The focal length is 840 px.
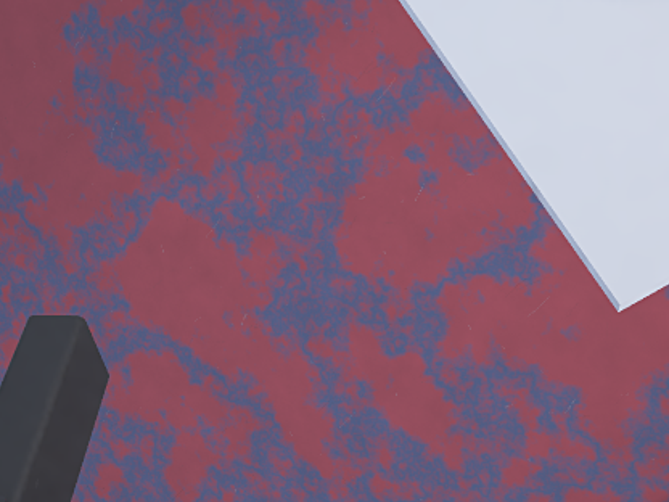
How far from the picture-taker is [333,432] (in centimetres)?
113.8

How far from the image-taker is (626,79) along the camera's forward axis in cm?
19.7

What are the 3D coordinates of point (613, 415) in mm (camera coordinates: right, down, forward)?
(329, 194, 974)

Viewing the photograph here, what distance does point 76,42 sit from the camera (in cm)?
114.4

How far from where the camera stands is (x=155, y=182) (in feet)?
3.775

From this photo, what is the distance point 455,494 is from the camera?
1087mm

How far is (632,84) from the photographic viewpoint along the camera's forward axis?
19.6cm

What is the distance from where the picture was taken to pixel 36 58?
117.8 centimetres

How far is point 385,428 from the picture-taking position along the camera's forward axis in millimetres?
1104

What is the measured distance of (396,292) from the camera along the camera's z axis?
41.21 inches
